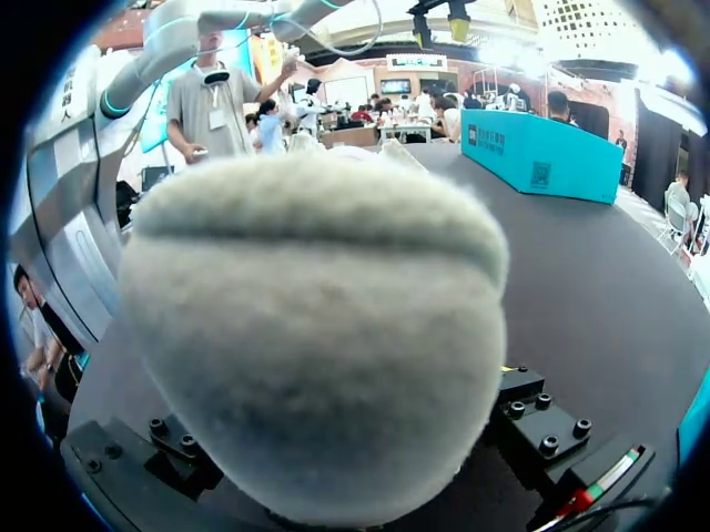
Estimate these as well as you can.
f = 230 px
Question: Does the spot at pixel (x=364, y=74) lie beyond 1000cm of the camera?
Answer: No.

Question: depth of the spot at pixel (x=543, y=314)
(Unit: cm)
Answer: 13.8cm.

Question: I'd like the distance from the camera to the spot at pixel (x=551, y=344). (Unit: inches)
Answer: 4.6in.

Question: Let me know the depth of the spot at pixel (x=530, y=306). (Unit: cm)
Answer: 14.6cm.

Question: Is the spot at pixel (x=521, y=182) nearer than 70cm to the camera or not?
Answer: Yes.

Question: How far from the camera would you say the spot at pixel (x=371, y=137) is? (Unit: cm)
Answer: 231.2cm.

